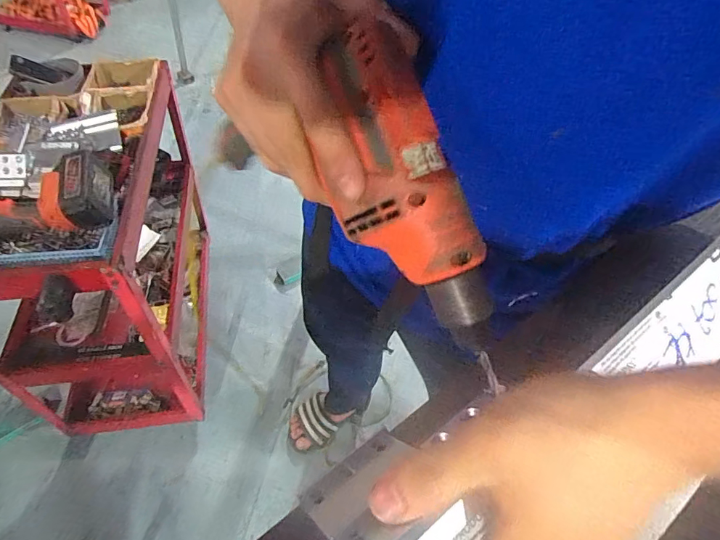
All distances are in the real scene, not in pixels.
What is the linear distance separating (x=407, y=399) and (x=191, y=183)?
2.827 feet

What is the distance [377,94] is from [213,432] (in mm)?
1132

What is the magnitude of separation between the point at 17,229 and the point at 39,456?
0.733 meters

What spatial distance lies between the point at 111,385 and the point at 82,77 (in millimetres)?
779

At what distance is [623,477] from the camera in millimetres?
184

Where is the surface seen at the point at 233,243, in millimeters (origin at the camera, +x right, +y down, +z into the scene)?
(-444, -93, 1510)

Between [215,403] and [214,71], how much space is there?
1.944 meters

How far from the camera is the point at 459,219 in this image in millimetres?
250

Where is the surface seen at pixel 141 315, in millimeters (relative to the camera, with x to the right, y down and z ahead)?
(-379, 79, 735)

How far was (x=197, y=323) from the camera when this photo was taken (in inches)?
50.82

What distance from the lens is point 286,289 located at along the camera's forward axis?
146.1cm

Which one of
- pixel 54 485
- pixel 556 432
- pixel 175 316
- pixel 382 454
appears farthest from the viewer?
pixel 54 485

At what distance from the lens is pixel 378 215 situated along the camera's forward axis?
0.254 metres

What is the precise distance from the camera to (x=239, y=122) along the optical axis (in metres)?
0.282

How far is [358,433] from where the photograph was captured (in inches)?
46.38

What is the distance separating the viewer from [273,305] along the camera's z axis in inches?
55.98

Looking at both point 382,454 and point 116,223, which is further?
point 116,223

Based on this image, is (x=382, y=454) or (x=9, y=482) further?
(x=9, y=482)

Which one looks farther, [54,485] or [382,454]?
[54,485]

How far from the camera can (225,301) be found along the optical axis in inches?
54.70

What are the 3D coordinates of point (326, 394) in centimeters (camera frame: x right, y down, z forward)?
(-9.1, 33.0, 117.6)

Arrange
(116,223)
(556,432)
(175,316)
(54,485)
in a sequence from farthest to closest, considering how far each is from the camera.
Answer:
1. (54,485)
2. (175,316)
3. (116,223)
4. (556,432)

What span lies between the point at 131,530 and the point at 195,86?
198.6 centimetres
